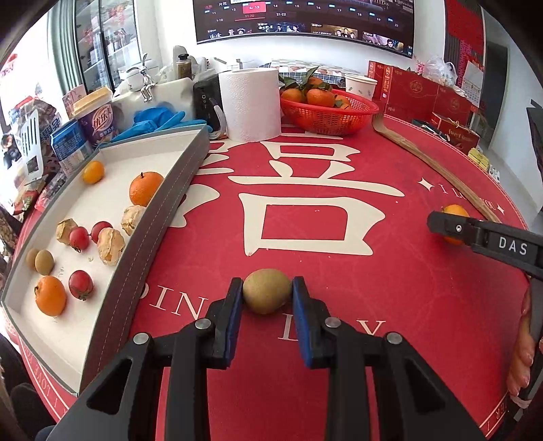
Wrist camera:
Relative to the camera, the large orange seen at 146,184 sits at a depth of 15.9 centimeters.
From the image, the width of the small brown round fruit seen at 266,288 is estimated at 2.6 centimeters.
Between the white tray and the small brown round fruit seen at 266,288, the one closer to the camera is the small brown round fruit.
